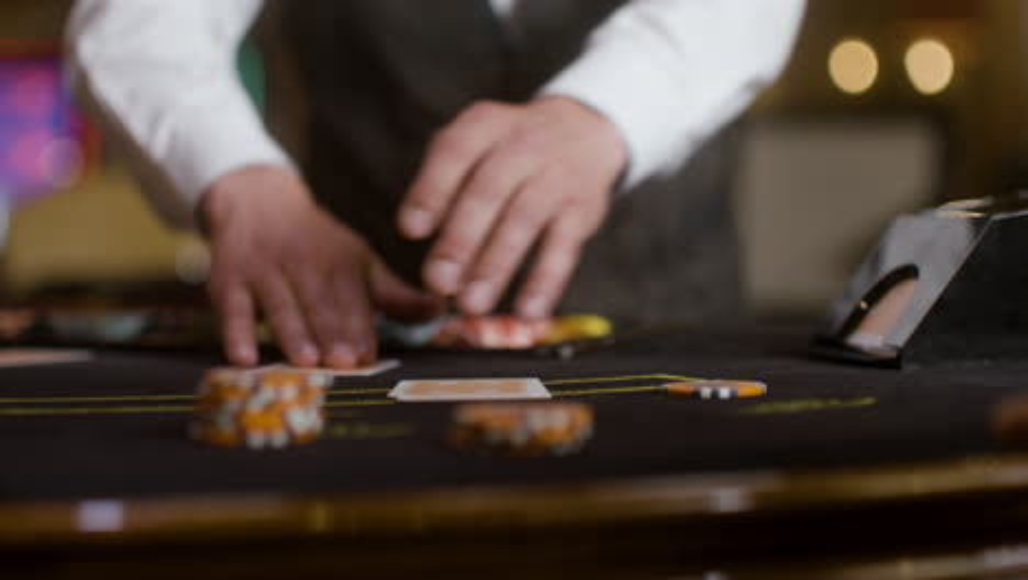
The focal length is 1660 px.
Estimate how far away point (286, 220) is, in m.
0.853
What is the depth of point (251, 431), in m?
0.562
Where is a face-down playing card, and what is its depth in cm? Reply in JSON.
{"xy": [468, 389], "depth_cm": 66.8}
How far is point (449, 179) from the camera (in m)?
0.763
